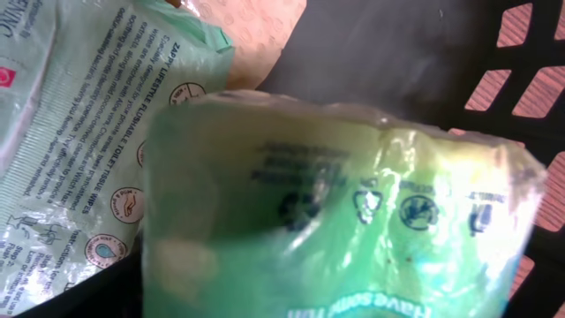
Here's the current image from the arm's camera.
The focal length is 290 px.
Distance of the spot at (419, 27) from the lens?
Answer: 14.0 cm
Distance of the spot at (551, 80) from the lens?
Answer: 10.5 cm
Distance of the spot at (33, 180) from the lens?
Answer: 8.0 cm
Distance of the spot at (365, 101) from the lens?
Answer: 14.5 cm
Distance of the spot at (101, 121) from the lens?
Answer: 8.1 cm
